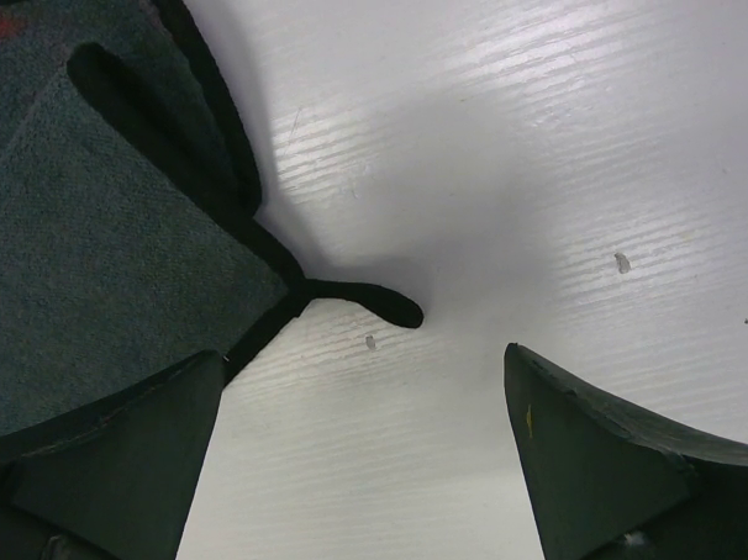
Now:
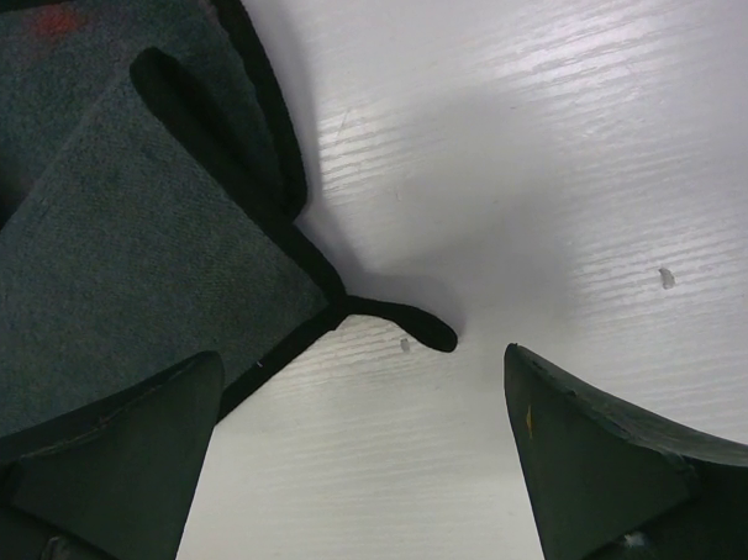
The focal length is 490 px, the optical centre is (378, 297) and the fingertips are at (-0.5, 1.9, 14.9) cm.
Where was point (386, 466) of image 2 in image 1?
[360, 465]
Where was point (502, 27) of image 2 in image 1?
[448, 20]
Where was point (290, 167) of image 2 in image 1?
[243, 167]
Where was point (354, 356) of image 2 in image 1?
[320, 356]
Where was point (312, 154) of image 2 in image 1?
[266, 154]
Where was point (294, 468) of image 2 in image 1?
[267, 472]
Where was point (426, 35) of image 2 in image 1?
[373, 30]
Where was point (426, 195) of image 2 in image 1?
[383, 190]
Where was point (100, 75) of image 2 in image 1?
[43, 81]
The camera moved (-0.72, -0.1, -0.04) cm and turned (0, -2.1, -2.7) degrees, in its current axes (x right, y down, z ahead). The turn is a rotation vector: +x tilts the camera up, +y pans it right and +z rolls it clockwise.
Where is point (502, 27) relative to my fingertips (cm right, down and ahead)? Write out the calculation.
In image 1: (448, 20)
Lens distortion: small, but there's too little parallax to triangulate reliably
Estimated depth: about 14.4 cm
Right of the camera = (x - centre x) * depth / focal length = (502 - 378) * 14.4 / 490 = 3.6 cm
Down from the camera = (y - centre y) * depth / focal length = (27 - 297) * 14.4 / 490 = -7.9 cm
From the fingertips = (right, down, depth) - fingertips = (3.6, -7.9, 14.4) - (-0.5, 1.9, 14.9) = (4.1, -9.8, -0.5) cm
Would the fingertips close on that exact spot? no
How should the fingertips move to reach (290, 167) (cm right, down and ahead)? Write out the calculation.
In image 1: (243, 167)
Lens distortion: small
Without the rotation = (243, 167) rotated by (0, 2.1, 2.7) degrees = (268, 162)
Disparity in x = 268 - 290 = -22 px
Pixels from centre = 268 - 378 = -110 px
Depth = (focal length * move right - pixels from centre * move ahead) / disparity = (490 * (-0.72) - (-110) * (-0.04)) / (-22) = (-352.8 - 4.4) / (-22) = -357.2 / (-22) = 16.2 cm
Right of the camera = (x - centre x) * depth / focal length = (290 - 378) * 16.2 / 490 = -2.9 cm
Down from the camera = (y - centre y) * depth / focal length = (167 - 297) * 16.2 / 490 = -4.3 cm
From the fingertips = (right, down, depth) - fingertips = (-2.9, -4.3, 16.2) - (-0.5, 1.9, 14.9) = (-2.4, -6.2, 1.3) cm
Would the fingertips close on that exact spot? no
